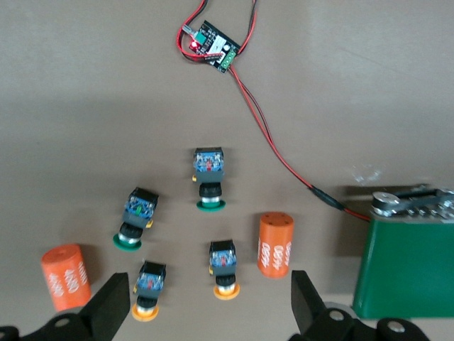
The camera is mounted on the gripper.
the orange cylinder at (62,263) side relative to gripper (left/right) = left
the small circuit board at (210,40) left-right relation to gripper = left
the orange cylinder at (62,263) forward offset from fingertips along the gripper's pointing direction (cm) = 18
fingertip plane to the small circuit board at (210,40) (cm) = 16
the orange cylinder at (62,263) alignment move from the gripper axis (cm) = left by 21, down by 7
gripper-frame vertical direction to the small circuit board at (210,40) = up
